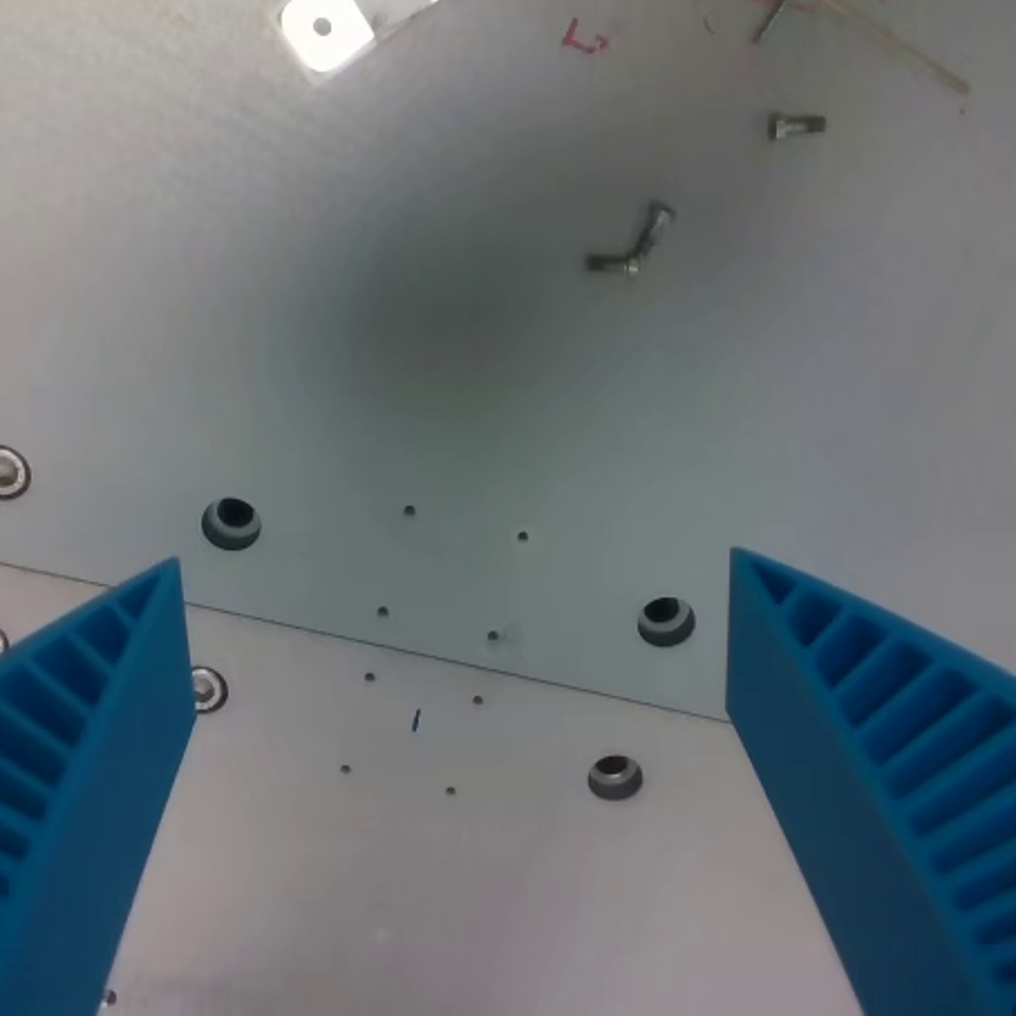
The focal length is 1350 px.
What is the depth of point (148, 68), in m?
0.287
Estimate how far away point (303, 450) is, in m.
0.325
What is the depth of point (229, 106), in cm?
29.1
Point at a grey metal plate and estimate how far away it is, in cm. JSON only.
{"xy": [59, 215], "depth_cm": 30.0}
